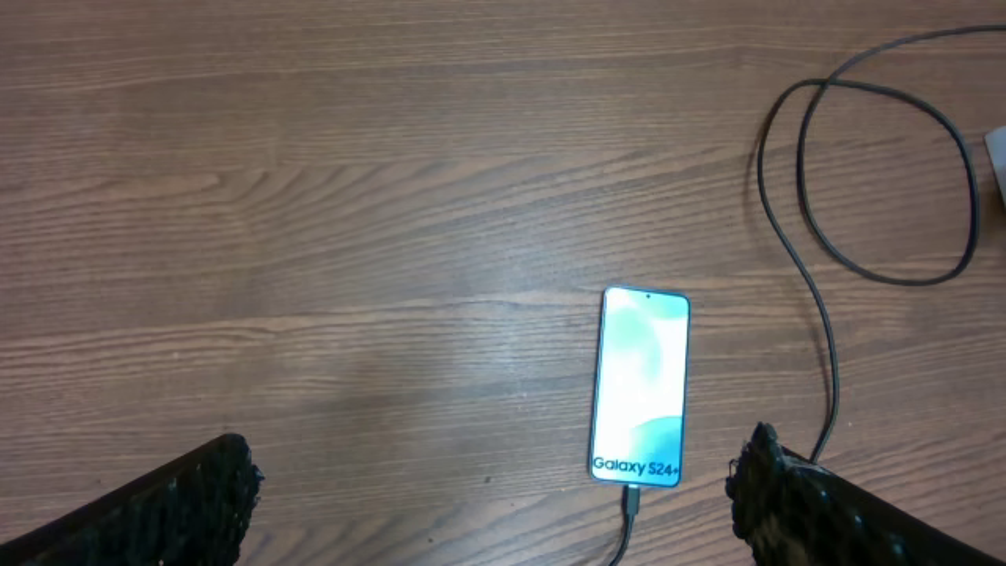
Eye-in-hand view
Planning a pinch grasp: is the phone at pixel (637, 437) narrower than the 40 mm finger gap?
no

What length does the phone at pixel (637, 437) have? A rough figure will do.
156 mm

